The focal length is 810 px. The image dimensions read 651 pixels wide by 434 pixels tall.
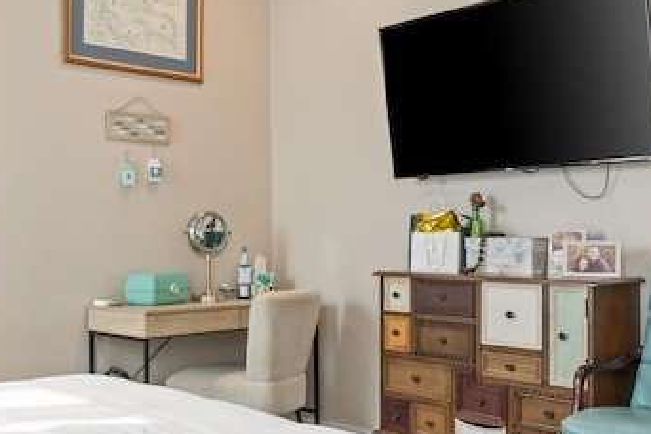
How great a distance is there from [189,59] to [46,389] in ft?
8.14

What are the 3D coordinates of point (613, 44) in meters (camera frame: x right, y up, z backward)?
(1.06, 0.64, -3.15)

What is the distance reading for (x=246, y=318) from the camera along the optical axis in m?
4.04

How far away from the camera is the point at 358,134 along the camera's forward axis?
4263mm

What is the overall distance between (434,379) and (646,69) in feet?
4.74

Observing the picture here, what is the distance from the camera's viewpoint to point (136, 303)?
388 centimetres

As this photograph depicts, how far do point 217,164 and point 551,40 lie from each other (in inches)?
74.7

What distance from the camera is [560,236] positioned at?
3.33 m

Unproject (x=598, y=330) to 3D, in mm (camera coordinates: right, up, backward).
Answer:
(970, -408, -2984)

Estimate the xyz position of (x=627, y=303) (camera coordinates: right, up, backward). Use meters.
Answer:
(1.13, -0.33, -3.16)

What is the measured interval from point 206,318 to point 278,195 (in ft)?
3.55

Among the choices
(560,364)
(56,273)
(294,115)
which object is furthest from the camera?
(294,115)

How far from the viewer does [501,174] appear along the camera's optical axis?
3.70 metres

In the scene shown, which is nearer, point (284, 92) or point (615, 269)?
point (615, 269)

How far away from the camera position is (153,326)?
3.59m

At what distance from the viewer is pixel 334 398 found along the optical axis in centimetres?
439

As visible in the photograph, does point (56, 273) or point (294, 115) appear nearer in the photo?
point (56, 273)

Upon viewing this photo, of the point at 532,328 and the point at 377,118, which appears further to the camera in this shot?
the point at 377,118

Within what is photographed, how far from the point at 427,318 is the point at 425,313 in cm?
3

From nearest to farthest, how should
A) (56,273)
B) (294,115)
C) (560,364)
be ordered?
(560,364), (56,273), (294,115)

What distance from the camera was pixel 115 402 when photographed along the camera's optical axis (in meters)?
2.02

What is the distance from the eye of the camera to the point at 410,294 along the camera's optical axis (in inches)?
140

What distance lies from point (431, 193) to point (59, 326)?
188 cm
